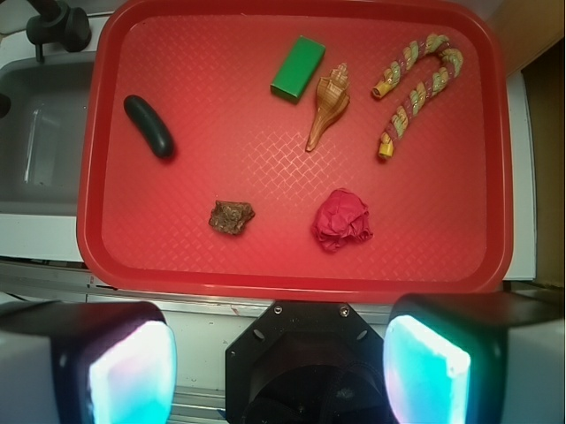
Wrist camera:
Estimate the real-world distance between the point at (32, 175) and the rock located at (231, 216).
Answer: About 22.6 centimetres, straight-line.
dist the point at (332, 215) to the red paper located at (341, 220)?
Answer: About 0.8 centimetres, straight-line.
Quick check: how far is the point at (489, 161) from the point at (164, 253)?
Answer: Best guess: 33.4 centimetres.
